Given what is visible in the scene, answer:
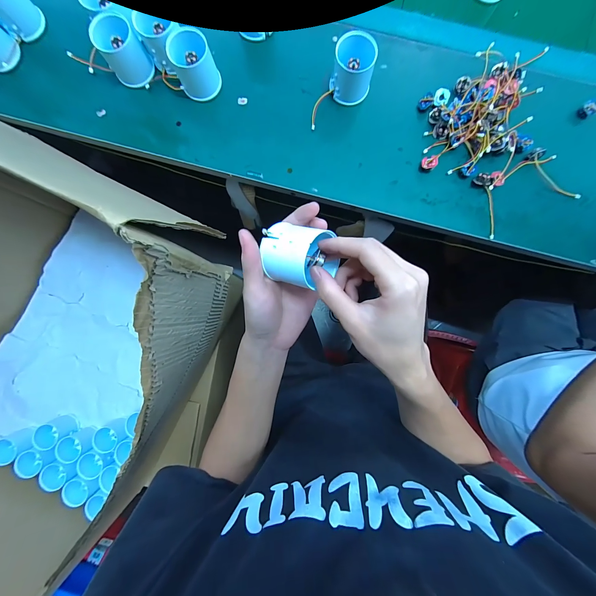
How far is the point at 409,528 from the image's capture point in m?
0.211

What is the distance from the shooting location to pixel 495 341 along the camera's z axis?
519 mm

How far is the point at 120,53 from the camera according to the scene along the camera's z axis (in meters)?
0.332

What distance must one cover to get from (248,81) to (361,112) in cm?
16.8

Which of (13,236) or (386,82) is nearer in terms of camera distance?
(386,82)

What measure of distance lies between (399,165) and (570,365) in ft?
1.497

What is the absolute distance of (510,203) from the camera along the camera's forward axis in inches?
13.91

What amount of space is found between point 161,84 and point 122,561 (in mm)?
542

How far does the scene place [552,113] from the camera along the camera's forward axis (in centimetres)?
37.9

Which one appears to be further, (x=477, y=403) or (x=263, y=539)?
(x=477, y=403)

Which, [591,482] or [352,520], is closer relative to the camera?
[352,520]

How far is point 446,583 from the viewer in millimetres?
171

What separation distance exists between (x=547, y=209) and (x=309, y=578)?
49.7 cm

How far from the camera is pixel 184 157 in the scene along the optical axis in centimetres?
36.3

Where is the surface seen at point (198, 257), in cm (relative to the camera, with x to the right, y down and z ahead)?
(-12.5, -5.1, 32.1)

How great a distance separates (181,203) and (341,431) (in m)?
1.086

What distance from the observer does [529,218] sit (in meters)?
0.358

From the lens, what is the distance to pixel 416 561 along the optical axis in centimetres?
18.6

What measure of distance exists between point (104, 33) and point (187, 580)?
0.573 metres

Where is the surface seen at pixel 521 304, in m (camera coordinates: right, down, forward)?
(0.478, 0.015, 0.549)

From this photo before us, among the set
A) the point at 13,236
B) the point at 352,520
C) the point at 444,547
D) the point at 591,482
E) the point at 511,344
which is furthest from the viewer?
the point at 13,236

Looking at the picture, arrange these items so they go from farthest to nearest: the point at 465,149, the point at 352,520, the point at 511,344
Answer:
1. the point at 511,344
2. the point at 465,149
3. the point at 352,520

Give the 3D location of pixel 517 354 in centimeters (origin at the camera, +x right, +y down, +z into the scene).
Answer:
(41.9, 10.9, 49.0)
